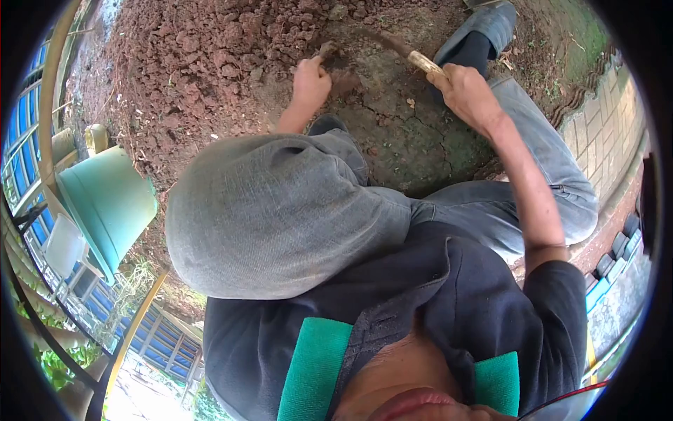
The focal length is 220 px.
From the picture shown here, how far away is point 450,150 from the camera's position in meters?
0.437

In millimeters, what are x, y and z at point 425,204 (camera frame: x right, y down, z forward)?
(170, -2, 354)

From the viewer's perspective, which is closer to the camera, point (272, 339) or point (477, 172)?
point (272, 339)

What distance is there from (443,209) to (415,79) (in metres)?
0.270

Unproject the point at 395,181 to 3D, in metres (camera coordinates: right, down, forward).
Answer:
(0.161, -0.059, 0.500)

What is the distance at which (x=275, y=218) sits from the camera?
0.117m

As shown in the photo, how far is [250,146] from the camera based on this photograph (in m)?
0.119

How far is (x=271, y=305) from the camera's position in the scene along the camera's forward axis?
0.181m

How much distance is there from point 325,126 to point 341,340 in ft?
1.280

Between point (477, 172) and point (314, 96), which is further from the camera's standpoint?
point (477, 172)

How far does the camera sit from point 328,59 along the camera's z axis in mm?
389

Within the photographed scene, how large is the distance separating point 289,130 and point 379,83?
0.214 meters

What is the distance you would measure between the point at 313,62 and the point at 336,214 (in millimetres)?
322

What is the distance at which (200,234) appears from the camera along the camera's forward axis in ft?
0.302

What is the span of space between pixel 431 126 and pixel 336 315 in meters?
0.431

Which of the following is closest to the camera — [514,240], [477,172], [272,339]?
[272,339]

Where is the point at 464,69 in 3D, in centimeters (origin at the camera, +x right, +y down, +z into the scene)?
(18.1, -18.3, 20.1)

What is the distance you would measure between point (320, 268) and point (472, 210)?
0.305 metres

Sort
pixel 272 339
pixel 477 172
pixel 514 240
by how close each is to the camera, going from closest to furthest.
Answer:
pixel 272 339 < pixel 514 240 < pixel 477 172

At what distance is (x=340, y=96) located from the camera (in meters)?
0.422

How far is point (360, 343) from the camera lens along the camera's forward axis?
0.404ft

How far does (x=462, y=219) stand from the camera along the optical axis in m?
0.309

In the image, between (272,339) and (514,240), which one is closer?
(272,339)
